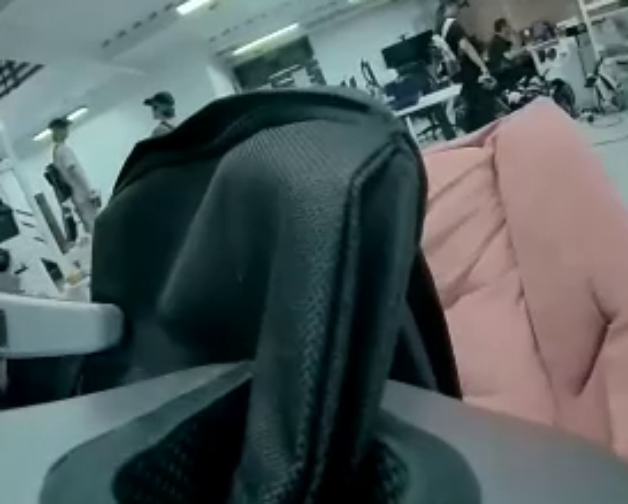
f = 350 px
Pick the nearer of the pink seat at (580, 295) and the surface at (180, 100). The pink seat at (580, 295)
The surface at (86, 311) and the surface at (498, 132): which one is nearer to the camera? The surface at (86, 311)
Say the depth of the surface at (5, 169). [meters] 1.49 m
Looking at this photo, what's the depth of the surface at (102, 155) (meters)? 4.32 m
Find the distance between the surface at (63, 42) and the camera. [meters] 2.76 m
Distance between the pink seat at (580, 295) and the surface at (498, 132) please
[meters] 0.27 m
